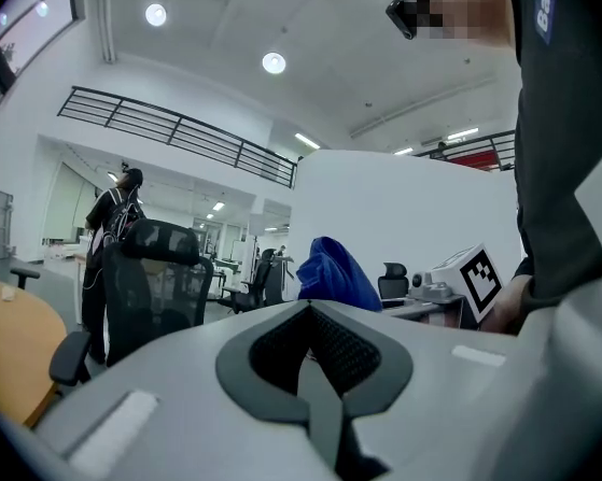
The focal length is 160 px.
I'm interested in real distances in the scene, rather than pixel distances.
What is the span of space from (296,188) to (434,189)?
3.210 meters

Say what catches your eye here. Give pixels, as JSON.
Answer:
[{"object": "cloth", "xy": [336, 272]}, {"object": "chair", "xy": [148, 274]}]

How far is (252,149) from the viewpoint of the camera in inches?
141.19

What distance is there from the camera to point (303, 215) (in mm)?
3778

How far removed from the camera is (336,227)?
2907mm

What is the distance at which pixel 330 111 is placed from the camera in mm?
4345

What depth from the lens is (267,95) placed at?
336.7cm

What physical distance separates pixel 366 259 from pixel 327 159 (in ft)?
7.744

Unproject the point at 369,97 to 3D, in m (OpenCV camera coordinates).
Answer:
(2.068, -4.284, 3.555)

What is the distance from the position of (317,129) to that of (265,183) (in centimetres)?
282.6

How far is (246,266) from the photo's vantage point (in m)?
3.184

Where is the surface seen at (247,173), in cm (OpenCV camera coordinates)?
(-123.8, -150.1, 340.6)

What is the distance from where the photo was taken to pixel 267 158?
3730 millimetres

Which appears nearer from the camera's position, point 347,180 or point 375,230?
point 375,230

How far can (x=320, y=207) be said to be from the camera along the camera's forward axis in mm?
3336

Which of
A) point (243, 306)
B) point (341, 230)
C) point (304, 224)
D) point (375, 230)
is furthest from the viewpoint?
point (304, 224)

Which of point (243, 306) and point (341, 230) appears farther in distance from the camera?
point (341, 230)

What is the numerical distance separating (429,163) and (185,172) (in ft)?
13.427
